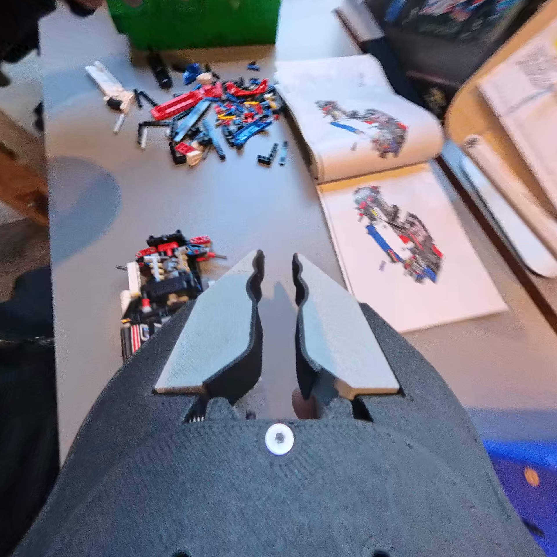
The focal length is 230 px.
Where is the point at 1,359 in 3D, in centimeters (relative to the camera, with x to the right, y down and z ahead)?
(-29.1, 8.5, 24.5)

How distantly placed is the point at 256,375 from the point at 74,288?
320 mm

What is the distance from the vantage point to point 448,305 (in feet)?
0.990

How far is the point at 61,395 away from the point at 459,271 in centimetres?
50.1

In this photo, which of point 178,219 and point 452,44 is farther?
point 452,44

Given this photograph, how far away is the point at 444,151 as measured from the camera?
39.4 cm

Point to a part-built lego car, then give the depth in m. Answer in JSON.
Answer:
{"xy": [162, 280], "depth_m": 0.243}

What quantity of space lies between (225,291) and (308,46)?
0.600 m

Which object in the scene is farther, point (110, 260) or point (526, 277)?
point (526, 277)

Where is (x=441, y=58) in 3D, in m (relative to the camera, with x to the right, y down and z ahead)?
(0.268, -0.362, 0.384)

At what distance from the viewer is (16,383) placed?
0.806 feet

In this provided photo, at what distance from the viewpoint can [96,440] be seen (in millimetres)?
53

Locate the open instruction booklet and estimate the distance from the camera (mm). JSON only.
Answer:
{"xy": [401, 241], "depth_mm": 330}

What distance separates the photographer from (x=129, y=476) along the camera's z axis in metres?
0.044

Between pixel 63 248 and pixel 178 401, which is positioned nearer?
pixel 178 401

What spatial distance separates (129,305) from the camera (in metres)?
0.228

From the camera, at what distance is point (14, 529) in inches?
9.99

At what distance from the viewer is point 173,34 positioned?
421 millimetres

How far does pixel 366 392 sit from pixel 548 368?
0.384 metres
